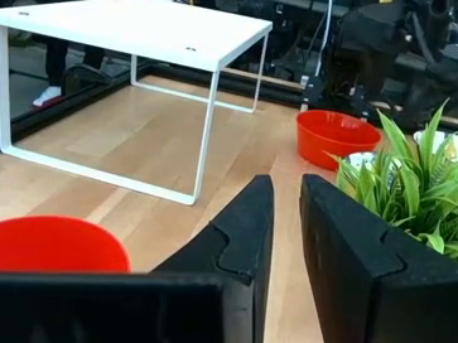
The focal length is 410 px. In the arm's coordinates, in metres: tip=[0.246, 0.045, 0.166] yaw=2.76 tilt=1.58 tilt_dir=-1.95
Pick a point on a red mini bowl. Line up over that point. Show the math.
Red mini bowl: pixel (30, 244)
Going straight down, the gripper lands: below the picture
Gap right in the picture ≈ -0.136 m
Gap up in the picture ≈ 0.139 m
Picture right, in the arm's axes = (cos(yaw), sin(yaw)) = (cos(2.76), sin(2.76)) = (-0.928, 0.372)
Picture up, in the arm's axes = (-sin(yaw), cos(yaw)) = (-0.372, -0.928)
Move = gap right × picture right + gap up × picture up = -0.136 × (-0.928, 0.372) + 0.139 × (-0.372, -0.928) = (0.075, -0.180) m
New position = tip + move = (0.246, 0.045) + (0.075, -0.180) = (0.321, -0.135) m
Length of the move = √(0.075² + (-0.180)²) = 0.195 m
Lined up already (within 0.02 m)? 0.195 ≥ 0.02, so no
